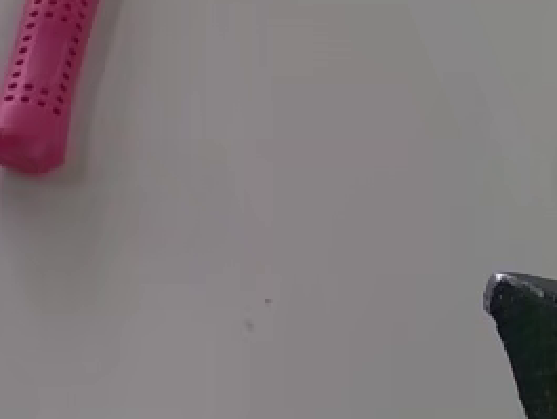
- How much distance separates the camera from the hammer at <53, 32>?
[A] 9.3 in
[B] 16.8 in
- [A] 9.3 in
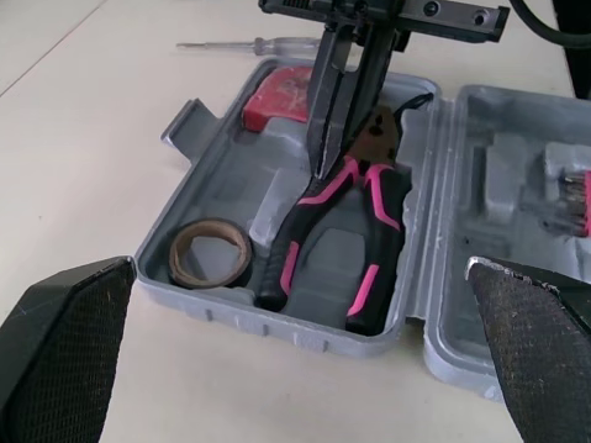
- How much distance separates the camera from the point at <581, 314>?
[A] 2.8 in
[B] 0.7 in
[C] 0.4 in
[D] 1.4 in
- [A] 2.8 in
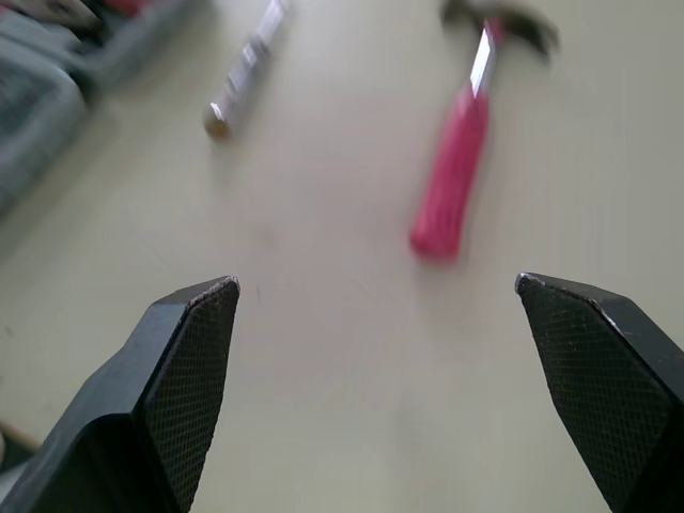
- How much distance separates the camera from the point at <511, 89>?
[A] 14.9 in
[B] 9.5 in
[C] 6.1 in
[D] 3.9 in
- [B] 9.5 in
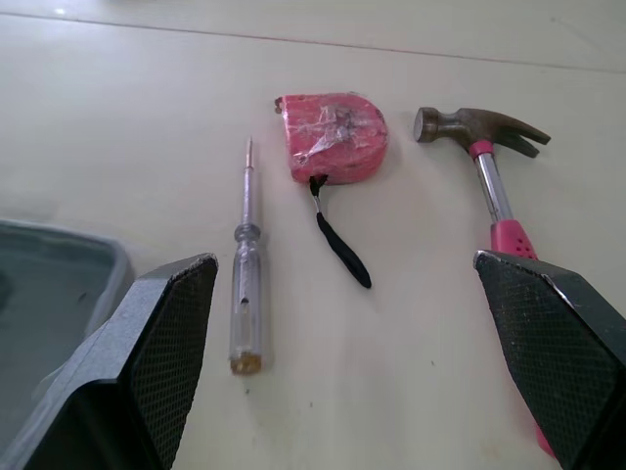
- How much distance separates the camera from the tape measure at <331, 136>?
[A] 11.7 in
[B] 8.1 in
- [B] 8.1 in
